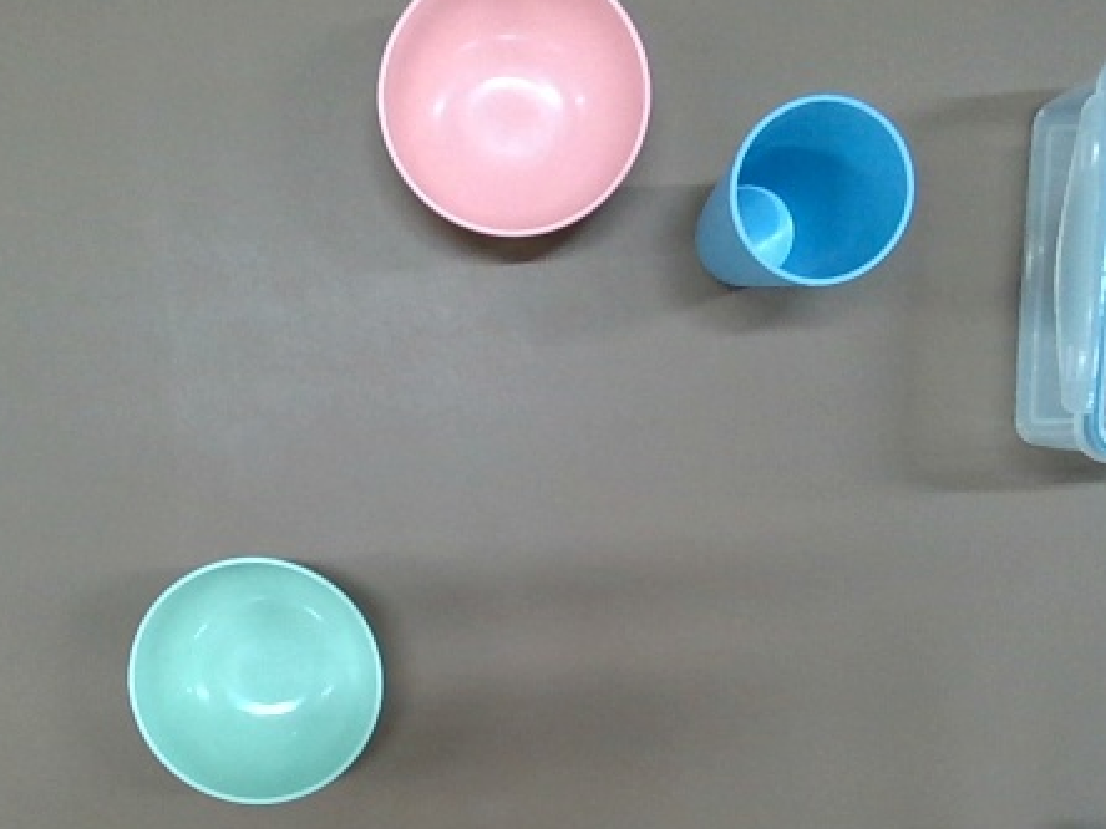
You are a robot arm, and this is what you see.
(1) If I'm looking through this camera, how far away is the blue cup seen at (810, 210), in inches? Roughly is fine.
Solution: 20 in
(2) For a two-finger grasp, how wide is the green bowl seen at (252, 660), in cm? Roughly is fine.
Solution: 14 cm
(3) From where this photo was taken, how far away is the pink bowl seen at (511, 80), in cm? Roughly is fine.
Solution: 51 cm
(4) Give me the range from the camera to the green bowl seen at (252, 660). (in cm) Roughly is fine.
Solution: 56 cm
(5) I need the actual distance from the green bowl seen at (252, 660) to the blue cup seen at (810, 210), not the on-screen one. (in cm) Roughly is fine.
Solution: 39 cm
